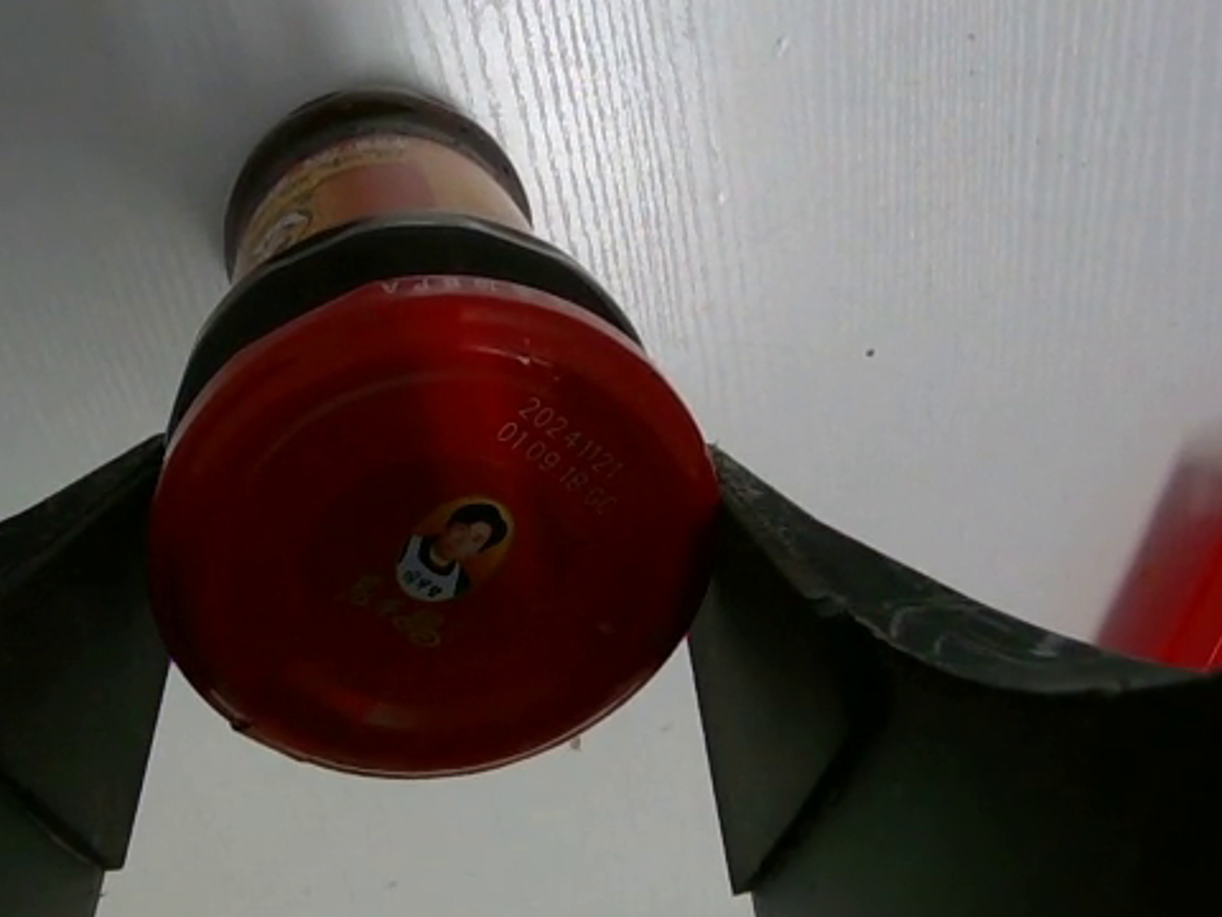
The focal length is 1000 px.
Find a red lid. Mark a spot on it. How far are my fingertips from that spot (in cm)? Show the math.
Where the fingertips would meet: pixel (433, 463), depth ~ 14.9 cm
Red lid: pixel (434, 500), depth ~ 11.2 cm
Ahead = object depth - fingertip depth = 11.2 - 14.9 = -3.7 cm
Right of the fingertips ~ 0.1 cm
Down from the fingertips ~ 0.0 cm
Straight-line distance = sqrt(ahead**2 + right**2 + down**2) = sqrt((-3.7)**2 + 0.1**2 + 0.0**2) = 3.7 cm
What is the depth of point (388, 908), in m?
0.33
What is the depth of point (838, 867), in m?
0.08
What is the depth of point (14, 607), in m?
0.09
